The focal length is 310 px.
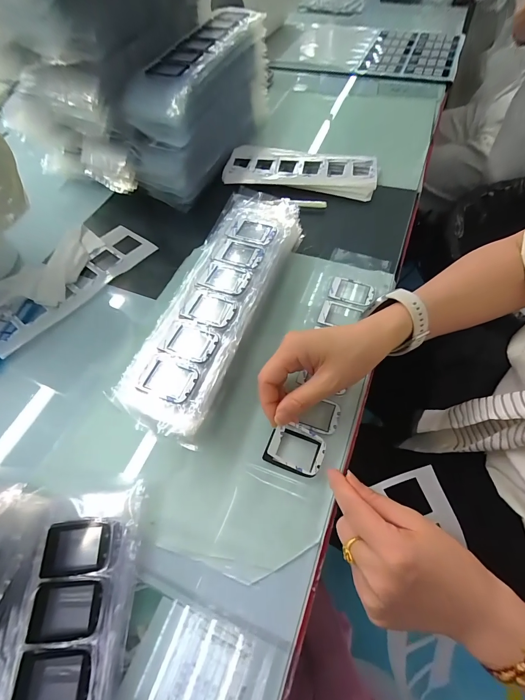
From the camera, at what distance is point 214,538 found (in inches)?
10.01

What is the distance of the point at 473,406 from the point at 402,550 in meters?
0.179

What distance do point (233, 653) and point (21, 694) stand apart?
0.146 metres

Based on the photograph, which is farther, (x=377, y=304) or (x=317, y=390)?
(x=377, y=304)

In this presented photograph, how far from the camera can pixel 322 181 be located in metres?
0.489

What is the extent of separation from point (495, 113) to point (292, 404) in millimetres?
1227

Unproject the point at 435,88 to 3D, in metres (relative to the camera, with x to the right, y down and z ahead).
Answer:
(0.371, -0.555, 0.695)

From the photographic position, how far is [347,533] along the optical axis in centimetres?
22.8

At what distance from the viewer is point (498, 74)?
1065 mm

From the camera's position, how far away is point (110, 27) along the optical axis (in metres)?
0.534

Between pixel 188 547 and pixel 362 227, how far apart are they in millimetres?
490

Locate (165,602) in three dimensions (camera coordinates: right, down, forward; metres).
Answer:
(-0.077, 0.200, 0.236)

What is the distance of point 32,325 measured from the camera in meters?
0.385

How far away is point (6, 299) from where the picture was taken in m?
0.392

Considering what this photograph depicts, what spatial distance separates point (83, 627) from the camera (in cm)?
21.9

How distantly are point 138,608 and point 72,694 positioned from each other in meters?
0.056

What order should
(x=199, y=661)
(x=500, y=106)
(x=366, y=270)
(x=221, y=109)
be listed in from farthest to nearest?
1. (x=500, y=106)
2. (x=221, y=109)
3. (x=366, y=270)
4. (x=199, y=661)

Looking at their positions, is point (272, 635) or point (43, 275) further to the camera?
point (43, 275)

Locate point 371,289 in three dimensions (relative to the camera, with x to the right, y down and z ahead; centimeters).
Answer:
(13.3, -7.2, 38.5)

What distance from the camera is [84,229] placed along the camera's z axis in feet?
1.571

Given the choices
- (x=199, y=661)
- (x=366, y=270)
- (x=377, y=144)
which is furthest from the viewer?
(x=377, y=144)

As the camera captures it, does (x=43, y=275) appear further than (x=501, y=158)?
No

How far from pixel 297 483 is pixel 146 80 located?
504mm
